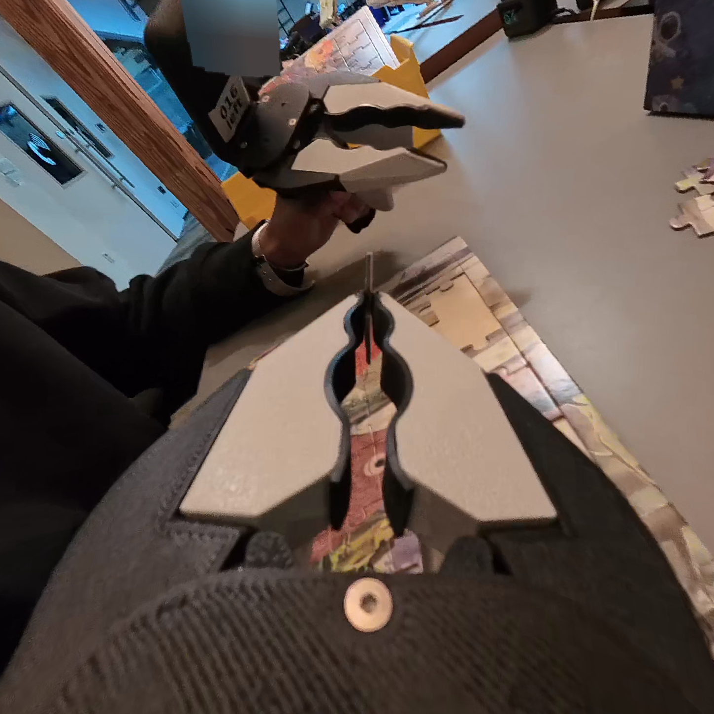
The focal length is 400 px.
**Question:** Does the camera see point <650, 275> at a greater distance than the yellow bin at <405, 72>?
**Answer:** no

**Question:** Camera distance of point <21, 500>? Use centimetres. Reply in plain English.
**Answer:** Measured from the camera, point <21, 500> is 26.8 cm away.

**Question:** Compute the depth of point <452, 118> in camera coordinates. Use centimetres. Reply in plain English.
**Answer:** Looking through the camera, point <452, 118> is about 22.3 cm away.

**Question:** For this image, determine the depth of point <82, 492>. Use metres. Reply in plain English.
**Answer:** Point <82, 492> is at a depth of 0.300 m.

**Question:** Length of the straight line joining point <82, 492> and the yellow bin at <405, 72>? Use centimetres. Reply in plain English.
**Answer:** Going straight from point <82, 492> to the yellow bin at <405, 72> covers 50.0 cm.

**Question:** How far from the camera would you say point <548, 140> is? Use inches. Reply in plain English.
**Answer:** In camera coordinates, point <548, 140> has a depth of 12.9 in.

